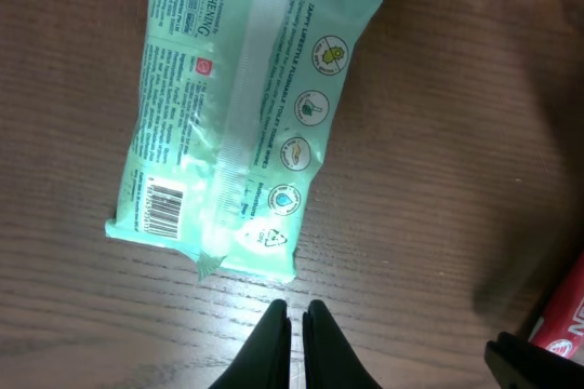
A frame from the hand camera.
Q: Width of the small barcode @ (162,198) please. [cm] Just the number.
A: 1.4
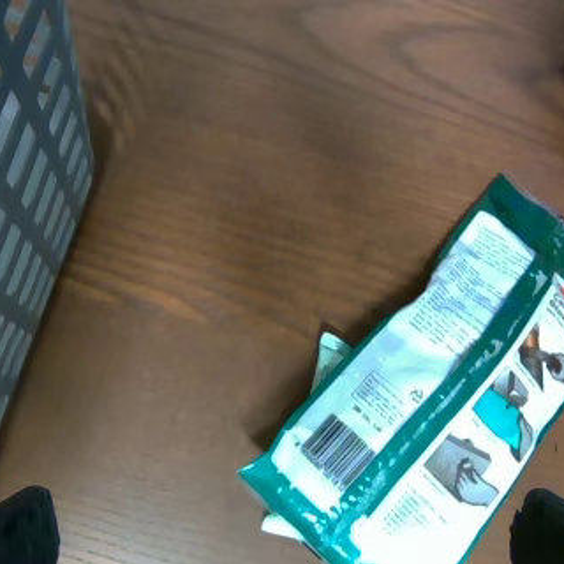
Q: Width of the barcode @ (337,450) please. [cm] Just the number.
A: 3.7
